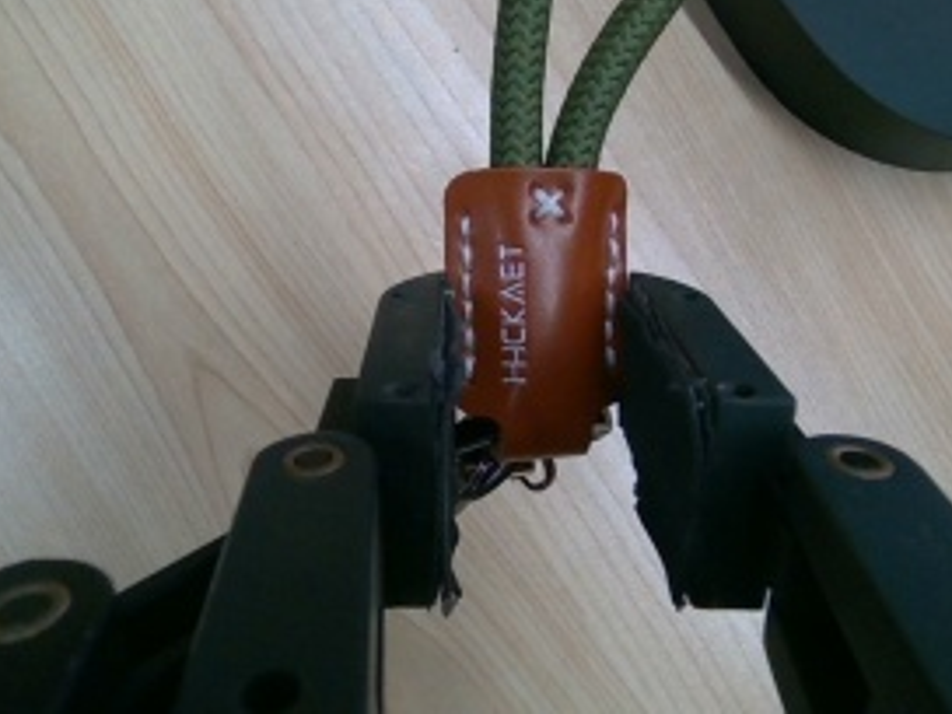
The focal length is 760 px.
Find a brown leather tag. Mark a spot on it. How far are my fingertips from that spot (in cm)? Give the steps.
Where the fingertips would meet: pixel (535, 337), depth: about 11.2 cm
Brown leather tag: pixel (533, 218), depth: about 9.2 cm
Forward = object depth - fingertip depth = 9.2 - 11.2 = -2.0 cm
Right of the fingertips: about -0.2 cm
Down from the fingertips: about -1.6 cm
Total distance = sqrt(forward^2 + right^2 + down^2) = sqrt((-2.0)^2 + (-0.2)^2 + (-1.6)^2) = 2.6 cm
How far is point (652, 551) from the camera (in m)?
0.22
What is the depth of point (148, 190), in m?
0.21
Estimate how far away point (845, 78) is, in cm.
20.4
